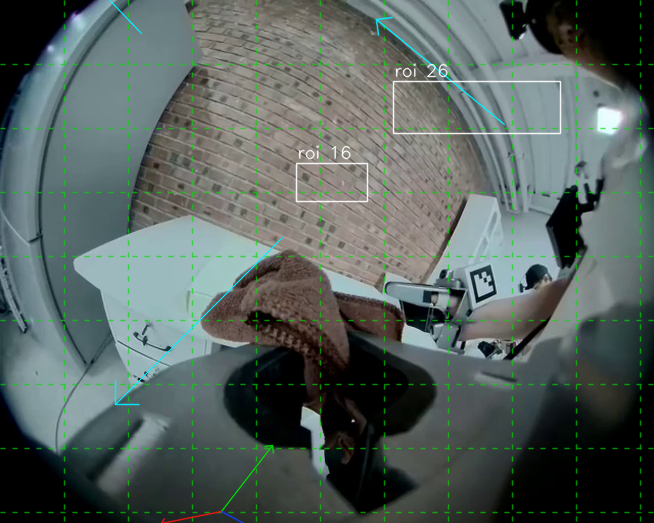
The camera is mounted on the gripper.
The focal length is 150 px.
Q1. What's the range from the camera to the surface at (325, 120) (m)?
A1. 0.638 m

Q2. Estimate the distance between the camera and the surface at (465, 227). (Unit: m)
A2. 1.078 m

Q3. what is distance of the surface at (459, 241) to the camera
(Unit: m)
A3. 1.102 m

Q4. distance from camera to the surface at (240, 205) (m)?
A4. 0.679 m

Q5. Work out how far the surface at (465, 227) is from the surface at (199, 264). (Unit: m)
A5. 1.761 m

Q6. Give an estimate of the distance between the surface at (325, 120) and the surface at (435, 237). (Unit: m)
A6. 1.237 m

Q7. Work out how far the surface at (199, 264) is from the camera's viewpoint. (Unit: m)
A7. 0.371 m

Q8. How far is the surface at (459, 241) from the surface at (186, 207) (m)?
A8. 1.923 m

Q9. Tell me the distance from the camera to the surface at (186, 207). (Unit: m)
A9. 0.588 m

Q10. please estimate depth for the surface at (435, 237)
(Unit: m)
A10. 1.194 m

